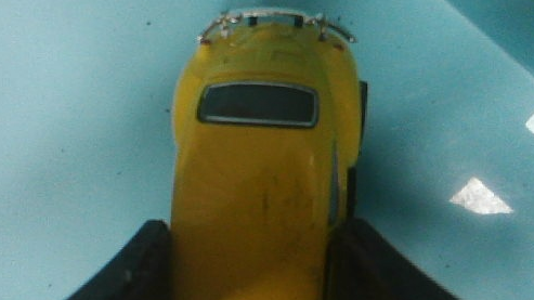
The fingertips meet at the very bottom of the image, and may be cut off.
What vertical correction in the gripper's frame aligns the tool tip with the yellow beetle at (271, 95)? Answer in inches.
up: 1.6 in
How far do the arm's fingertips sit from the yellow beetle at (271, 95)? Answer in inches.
1.6 in
